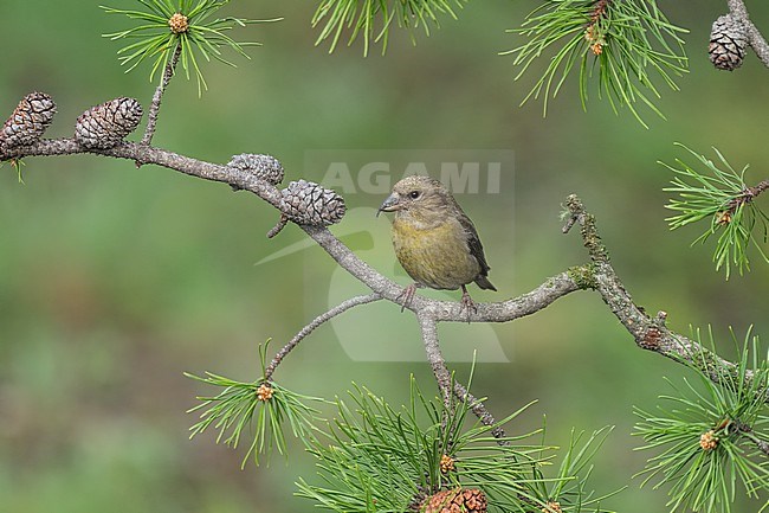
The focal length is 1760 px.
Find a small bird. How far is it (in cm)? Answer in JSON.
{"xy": [435, 239], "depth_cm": 165.7}
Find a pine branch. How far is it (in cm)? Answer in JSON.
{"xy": [314, 326], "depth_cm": 138.2}
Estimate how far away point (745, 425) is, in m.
1.298
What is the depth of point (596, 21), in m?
1.350
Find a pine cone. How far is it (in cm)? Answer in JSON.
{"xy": [108, 123], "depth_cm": 135.8}
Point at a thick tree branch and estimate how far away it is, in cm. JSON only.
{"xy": [635, 313], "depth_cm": 139.7}
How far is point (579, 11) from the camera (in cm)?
135.2
